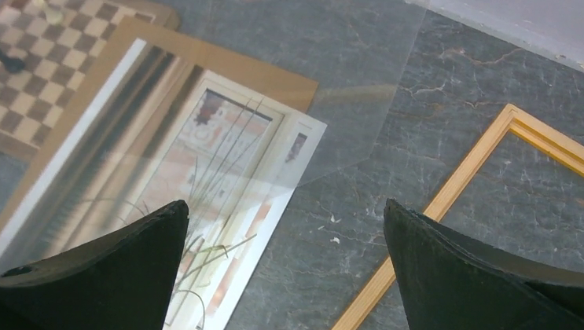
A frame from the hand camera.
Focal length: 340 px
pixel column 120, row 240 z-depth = 9.5 centimetres
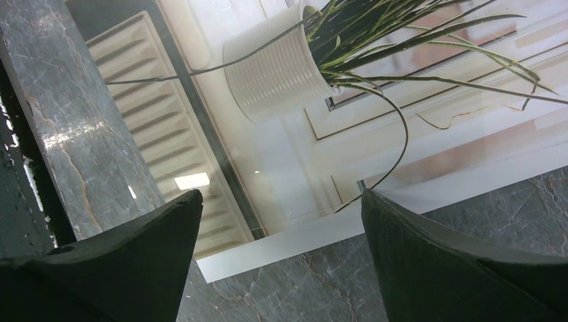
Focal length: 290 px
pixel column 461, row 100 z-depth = 13.9 centimetres
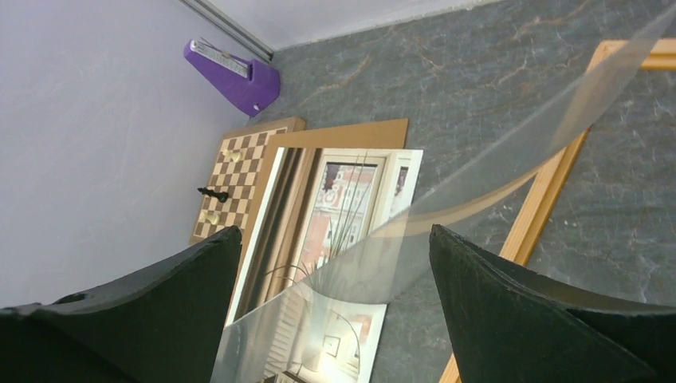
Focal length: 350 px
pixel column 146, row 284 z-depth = 8.4 centimetres
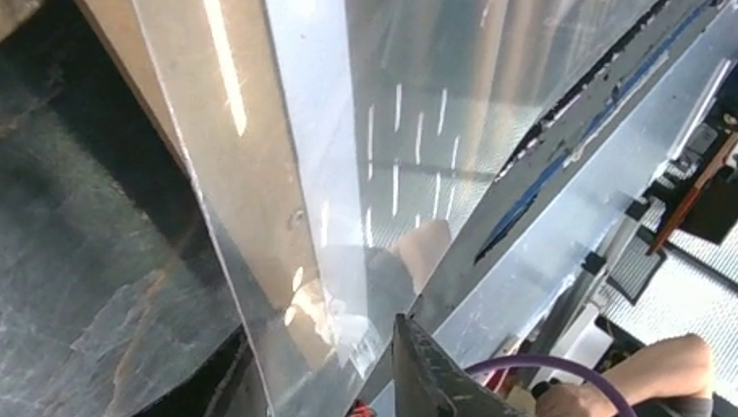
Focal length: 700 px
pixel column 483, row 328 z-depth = 58.4 centimetres
